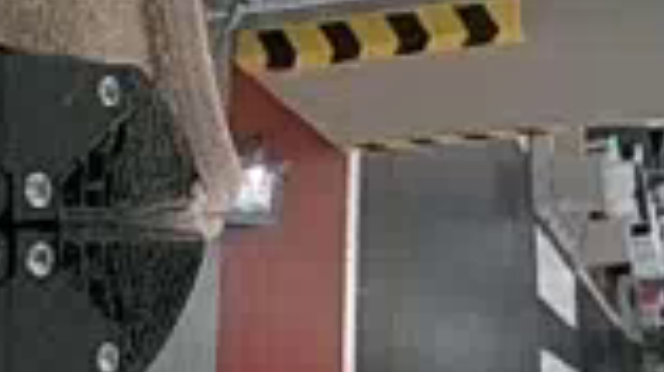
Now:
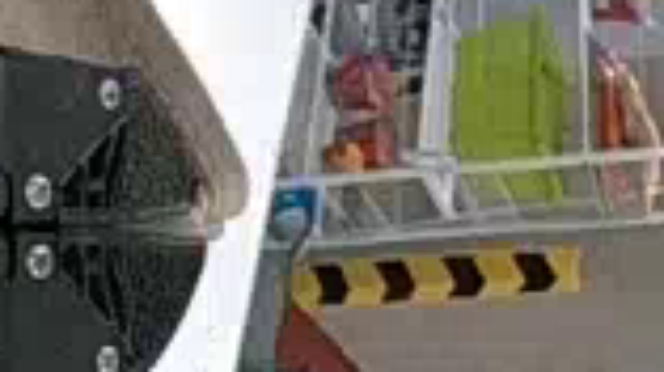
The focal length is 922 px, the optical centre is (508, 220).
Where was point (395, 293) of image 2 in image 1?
[342, 55]
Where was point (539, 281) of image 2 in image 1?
[485, 33]
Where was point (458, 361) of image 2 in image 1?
[413, 117]
